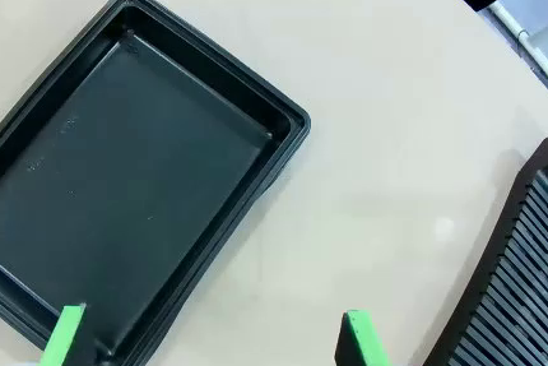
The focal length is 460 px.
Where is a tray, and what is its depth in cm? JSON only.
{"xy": [105, 193], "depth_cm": 26.0}
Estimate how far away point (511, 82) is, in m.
0.323
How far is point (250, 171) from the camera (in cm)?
27.2
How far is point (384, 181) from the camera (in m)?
0.289
